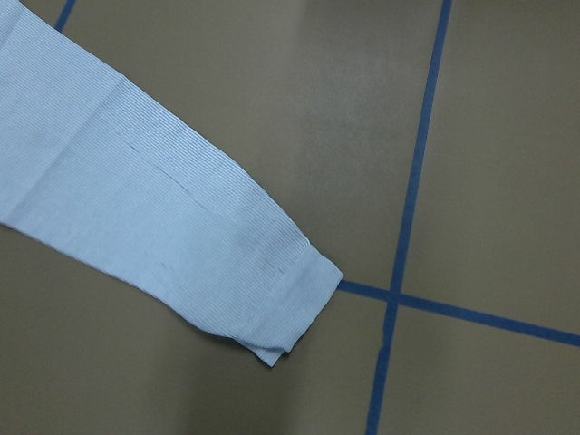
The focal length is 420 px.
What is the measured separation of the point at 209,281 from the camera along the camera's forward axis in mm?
376

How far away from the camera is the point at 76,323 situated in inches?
14.51

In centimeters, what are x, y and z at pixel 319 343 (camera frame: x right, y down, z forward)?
(2.5, 11.1, 36.5)

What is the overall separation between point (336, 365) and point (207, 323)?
117 millimetres

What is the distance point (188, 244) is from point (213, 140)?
10.5 cm

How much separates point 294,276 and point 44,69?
0.337 metres

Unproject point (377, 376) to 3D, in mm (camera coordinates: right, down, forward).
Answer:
(74, 137, 358)

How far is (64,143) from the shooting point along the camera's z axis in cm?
41.0

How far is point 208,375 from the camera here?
1.176 feet

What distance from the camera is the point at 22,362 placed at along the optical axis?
360 millimetres

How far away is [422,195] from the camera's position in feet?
1.309

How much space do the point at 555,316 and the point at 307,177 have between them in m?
0.255

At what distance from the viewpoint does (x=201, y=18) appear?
0.449 meters

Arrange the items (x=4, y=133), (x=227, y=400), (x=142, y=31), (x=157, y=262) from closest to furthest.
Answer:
1. (x=227, y=400)
2. (x=157, y=262)
3. (x=4, y=133)
4. (x=142, y=31)

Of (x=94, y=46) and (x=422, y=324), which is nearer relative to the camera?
(x=422, y=324)

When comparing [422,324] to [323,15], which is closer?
[422,324]

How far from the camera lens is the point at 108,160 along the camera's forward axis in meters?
0.406

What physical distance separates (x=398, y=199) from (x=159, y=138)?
0.239m

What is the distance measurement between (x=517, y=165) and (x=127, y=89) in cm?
39.4

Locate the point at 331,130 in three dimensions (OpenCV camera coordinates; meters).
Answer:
(0.040, -0.085, 0.416)

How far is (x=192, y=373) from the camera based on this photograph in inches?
14.12

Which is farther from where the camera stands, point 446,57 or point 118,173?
point 446,57

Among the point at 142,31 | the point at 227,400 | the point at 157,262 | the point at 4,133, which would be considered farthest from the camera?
the point at 142,31
